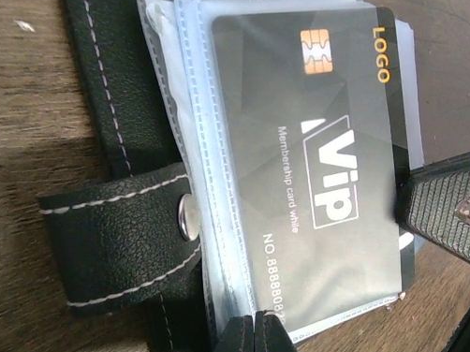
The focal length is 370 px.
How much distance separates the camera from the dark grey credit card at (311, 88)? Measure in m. 0.095m
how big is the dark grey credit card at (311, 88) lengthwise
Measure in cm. 8.4cm
